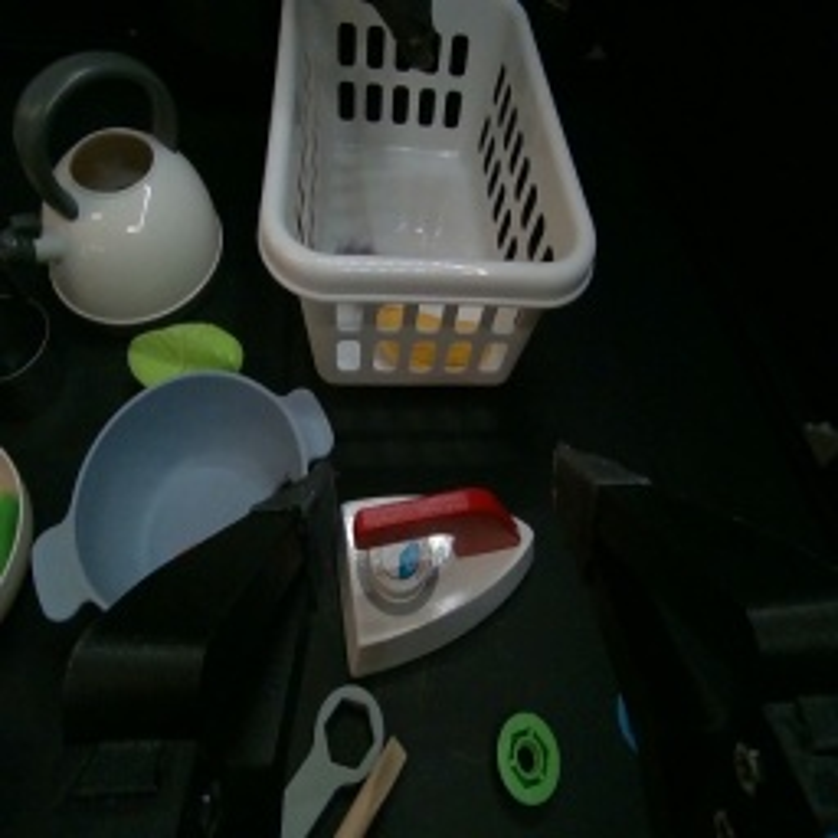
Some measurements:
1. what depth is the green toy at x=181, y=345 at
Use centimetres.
33.5
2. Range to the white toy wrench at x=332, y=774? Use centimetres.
25.0
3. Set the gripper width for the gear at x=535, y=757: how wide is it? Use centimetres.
3.3
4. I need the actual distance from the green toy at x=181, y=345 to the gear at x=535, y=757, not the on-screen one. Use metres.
0.283
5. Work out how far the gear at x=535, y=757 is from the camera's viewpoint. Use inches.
10.5
